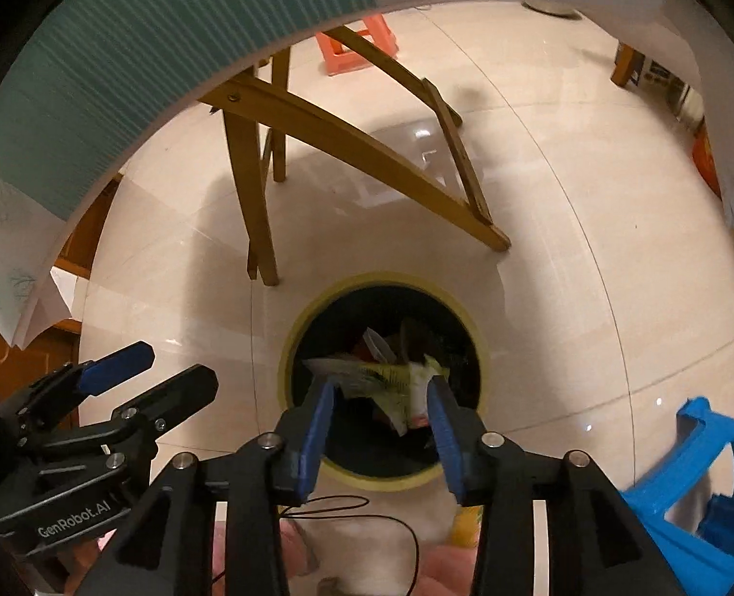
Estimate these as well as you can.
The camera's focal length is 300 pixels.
For this image, determine the depth of point (x=542, y=377). Tell me briefly. Point (x=542, y=377) lies at roughly 50.1 centimetres from the camera.
the camera and point (x=222, y=368) less than 92 centimetres apart? (Y/N) Y.
How far from the camera would you say point (x=615, y=363) is? Tell me briefly. From the lens, point (x=615, y=363) is about 45.8 centimetres away.
Estimate depth: point (x=277, y=312). Tell me briefly. Along the camera's viewing axis, point (x=277, y=312) is 68.8 centimetres out.
Please report the distance between the lens and point (x=622, y=403). Tell me briefly. The camera sees point (x=622, y=403) at a depth of 43.1 centimetres.
Give me the depth of point (x=382, y=97). Tell me briefly. Point (x=382, y=97) appears at a camera distance of 80.4 centimetres.
At what distance from the camera does point (x=228, y=202) appear? Tell me briefly. The camera is separated from point (x=228, y=202) by 84.3 centimetres.
